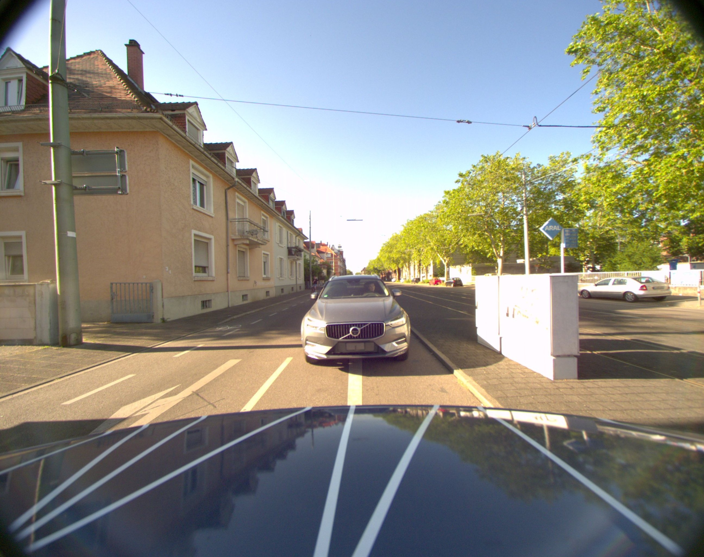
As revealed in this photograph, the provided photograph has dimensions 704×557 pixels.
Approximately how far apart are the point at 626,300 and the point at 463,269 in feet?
111

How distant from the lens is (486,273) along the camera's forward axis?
43596 mm

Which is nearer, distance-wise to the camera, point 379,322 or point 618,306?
point 379,322

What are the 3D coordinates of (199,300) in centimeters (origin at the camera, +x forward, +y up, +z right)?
(1142, -87, -711)

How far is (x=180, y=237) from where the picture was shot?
10307 mm

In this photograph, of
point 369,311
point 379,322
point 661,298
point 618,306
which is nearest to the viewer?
point 379,322

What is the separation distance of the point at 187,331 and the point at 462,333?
8920 millimetres

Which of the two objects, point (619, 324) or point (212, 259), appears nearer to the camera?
point (619, 324)

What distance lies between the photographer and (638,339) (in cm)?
565

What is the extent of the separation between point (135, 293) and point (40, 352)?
12.5 ft

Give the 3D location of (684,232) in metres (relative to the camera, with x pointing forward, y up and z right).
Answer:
(38.93, 7.73, 52.12)

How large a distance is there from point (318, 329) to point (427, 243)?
49.5 m

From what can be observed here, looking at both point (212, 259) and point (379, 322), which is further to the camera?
point (212, 259)

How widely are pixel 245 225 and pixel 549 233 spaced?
2685 cm

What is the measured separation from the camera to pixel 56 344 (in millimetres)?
5969

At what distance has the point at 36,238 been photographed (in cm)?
919

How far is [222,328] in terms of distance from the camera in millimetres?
9183

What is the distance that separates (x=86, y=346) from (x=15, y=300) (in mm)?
1701

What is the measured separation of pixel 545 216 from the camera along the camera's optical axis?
90.2 ft

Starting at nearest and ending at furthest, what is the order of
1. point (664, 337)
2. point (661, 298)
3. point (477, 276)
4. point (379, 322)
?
point (379, 322) < point (664, 337) < point (661, 298) < point (477, 276)

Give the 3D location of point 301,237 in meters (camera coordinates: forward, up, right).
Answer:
(33.17, 5.87, -6.99)

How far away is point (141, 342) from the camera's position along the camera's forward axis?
712 centimetres

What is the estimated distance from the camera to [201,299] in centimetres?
1159
